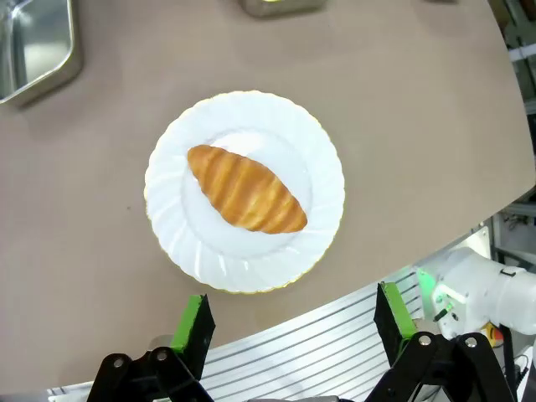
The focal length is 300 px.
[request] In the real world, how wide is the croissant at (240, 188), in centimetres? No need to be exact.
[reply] about 7 centimetres
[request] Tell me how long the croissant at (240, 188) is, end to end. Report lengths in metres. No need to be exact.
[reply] about 0.13 metres
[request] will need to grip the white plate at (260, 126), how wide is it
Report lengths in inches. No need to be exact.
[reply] about 9 inches
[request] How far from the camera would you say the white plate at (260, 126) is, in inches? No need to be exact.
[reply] about 13 inches
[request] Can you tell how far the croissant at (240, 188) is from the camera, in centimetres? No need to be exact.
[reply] about 31 centimetres
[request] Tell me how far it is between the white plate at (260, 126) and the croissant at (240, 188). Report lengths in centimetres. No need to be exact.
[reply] about 8 centimetres
